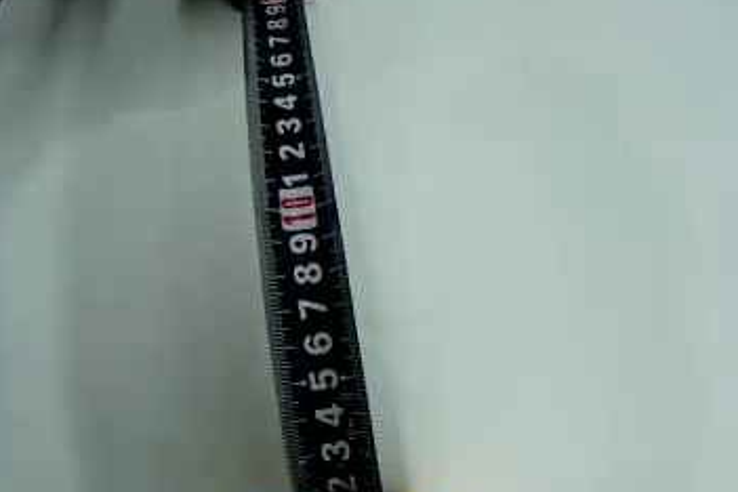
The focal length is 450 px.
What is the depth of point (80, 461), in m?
0.129
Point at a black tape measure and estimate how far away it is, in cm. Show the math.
Pixel: (310, 305)
Endpoints: (264, 282), (345, 269)
Span in the image = √((345 − 264)² + (282 − 269)²) = 82 px
Physical span ≈ 2.2 cm
Depth = focal length × physical span / span in the image = 450 × 2.2 / 82 = 12.1 cm
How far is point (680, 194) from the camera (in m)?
0.138
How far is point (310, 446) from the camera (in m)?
0.108
